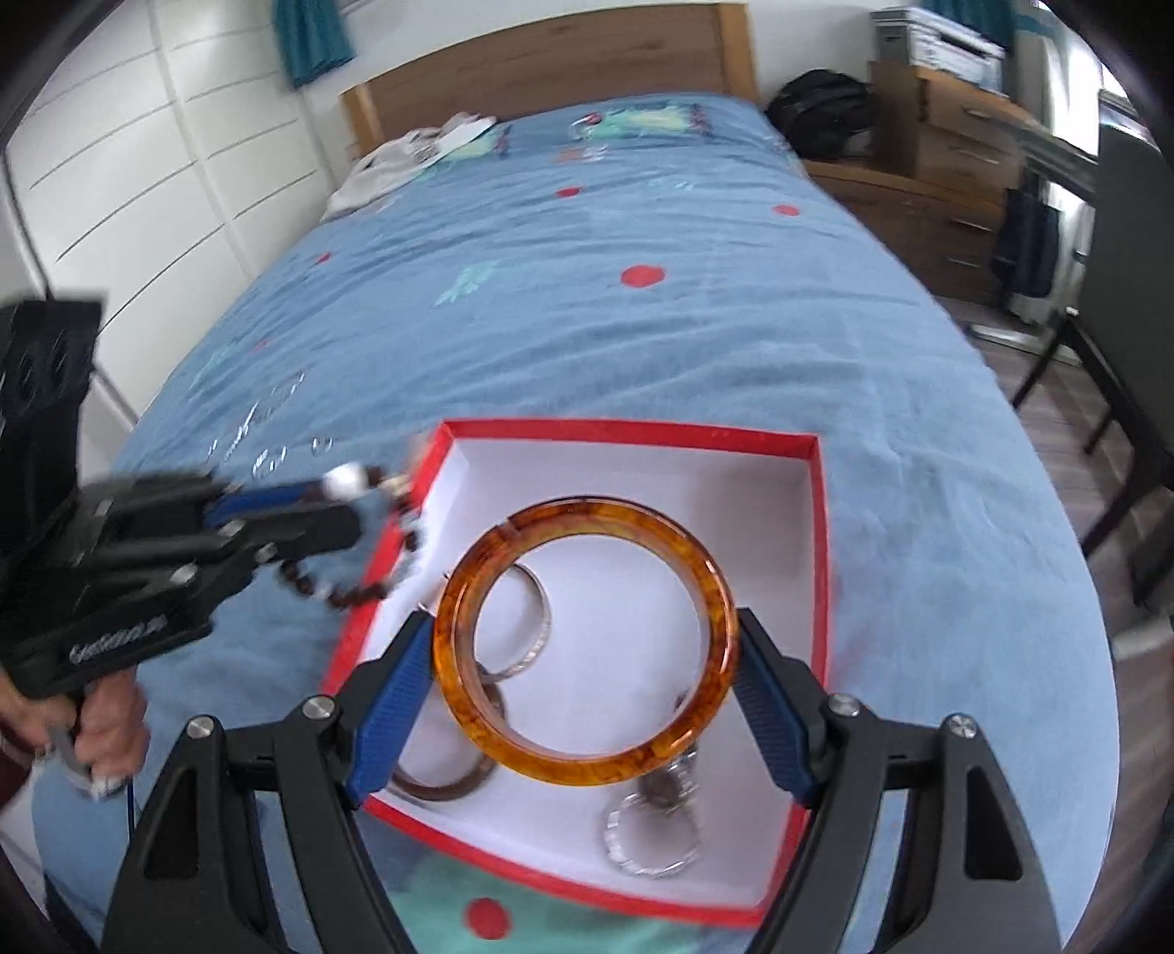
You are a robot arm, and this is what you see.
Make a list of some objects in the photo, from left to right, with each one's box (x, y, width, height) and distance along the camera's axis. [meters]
white cloth: [322, 113, 174, 109]; 1.057 m
white red-edged box: [324, 419, 505, 509]; 0.196 m
brown bangle: [390, 682, 118, 120]; 0.168 m
silver bangle: [603, 791, 98, 87]; 0.140 m

